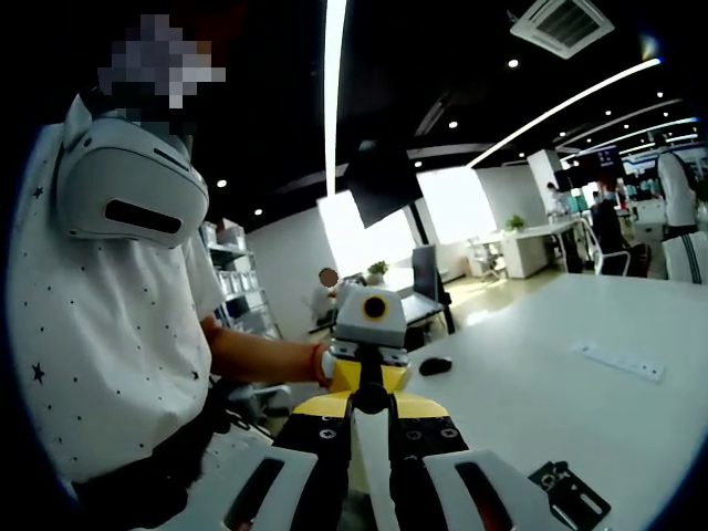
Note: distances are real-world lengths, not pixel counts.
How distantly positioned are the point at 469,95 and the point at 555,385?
12.705ft

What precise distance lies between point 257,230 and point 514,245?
15.464ft

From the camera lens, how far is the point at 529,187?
475.6 cm

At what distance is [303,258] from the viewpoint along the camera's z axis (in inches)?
166.57

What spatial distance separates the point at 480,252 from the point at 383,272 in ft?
7.492

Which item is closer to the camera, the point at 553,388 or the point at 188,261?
the point at 188,261

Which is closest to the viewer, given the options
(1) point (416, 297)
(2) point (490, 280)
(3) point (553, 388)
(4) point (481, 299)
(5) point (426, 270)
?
(3) point (553, 388)

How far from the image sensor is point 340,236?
4.302 meters

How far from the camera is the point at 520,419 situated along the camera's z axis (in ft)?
1.070

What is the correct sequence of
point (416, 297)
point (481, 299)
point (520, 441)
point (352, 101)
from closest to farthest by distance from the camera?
point (520, 441)
point (416, 297)
point (352, 101)
point (481, 299)

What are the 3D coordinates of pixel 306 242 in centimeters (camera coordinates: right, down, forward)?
(-108.8, -74.8, 423.5)

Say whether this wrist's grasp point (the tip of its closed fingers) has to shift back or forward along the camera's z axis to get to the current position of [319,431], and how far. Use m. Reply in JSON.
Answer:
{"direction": "back", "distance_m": 0.056}

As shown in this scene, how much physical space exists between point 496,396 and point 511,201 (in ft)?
19.340

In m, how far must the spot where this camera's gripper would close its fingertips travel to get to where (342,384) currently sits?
0.037

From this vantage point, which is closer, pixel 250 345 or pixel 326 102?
pixel 250 345

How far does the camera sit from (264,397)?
4.281 ft

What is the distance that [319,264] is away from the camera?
4261 mm

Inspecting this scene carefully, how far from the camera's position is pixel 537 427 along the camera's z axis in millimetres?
284

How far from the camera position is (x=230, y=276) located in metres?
2.066

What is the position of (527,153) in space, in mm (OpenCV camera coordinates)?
(4247, -3416, 4384)

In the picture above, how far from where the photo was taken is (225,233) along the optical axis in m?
2.398

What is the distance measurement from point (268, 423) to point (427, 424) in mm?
2143

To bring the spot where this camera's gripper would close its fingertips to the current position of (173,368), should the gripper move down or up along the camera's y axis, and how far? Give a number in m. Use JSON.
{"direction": "down", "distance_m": 0.020}

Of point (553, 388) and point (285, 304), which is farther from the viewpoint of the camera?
point (285, 304)

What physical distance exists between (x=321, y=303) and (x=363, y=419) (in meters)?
2.934

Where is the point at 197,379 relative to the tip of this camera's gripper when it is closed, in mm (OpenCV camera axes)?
(-182, 41, 61)

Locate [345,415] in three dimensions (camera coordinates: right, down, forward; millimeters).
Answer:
(-8, 52, 81)
